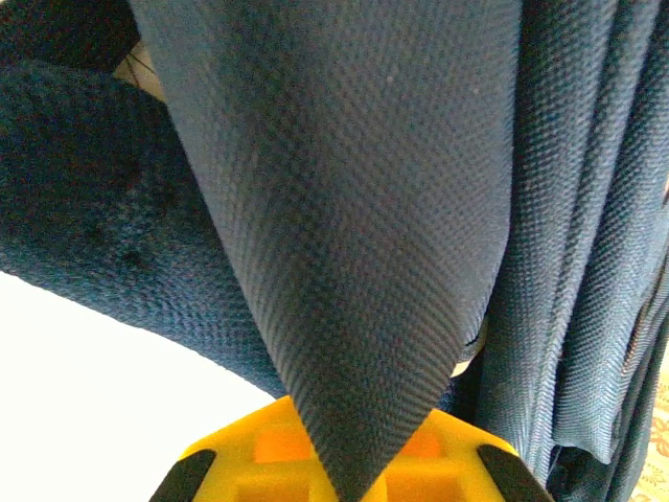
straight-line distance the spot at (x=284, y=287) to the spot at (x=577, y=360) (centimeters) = 10
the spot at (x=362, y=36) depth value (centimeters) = 5
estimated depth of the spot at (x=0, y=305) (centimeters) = 11
